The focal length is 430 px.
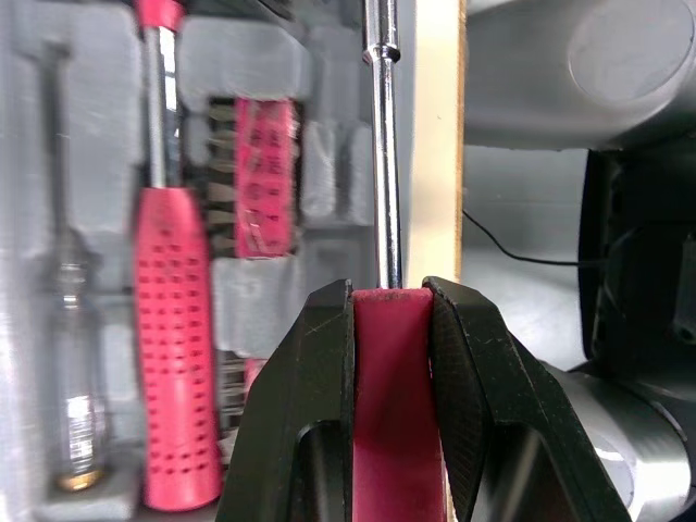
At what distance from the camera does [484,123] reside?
0.921ft

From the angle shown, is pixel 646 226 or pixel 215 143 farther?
pixel 646 226

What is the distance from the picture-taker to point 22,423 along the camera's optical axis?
12.5cm

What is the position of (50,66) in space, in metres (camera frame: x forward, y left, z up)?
(0.120, 0.085, 0.055)

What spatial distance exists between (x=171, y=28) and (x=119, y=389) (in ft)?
0.36

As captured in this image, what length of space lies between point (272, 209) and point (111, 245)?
0.05m

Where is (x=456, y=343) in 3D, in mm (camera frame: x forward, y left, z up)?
(72, -18, -14)

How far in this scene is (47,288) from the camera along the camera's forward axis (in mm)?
126

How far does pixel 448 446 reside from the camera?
7.6 cm

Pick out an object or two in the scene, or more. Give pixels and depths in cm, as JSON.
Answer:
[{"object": "screwdriver", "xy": [390, 370], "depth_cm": 8.4}]

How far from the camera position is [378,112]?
108mm

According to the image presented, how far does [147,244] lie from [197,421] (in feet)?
0.19

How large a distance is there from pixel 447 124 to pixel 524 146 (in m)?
0.16

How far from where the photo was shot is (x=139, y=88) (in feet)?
0.41

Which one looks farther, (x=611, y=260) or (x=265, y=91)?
(x=611, y=260)

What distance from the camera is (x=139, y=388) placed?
13.5 centimetres

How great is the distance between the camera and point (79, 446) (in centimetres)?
13.3

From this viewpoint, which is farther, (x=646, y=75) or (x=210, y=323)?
(x=646, y=75)
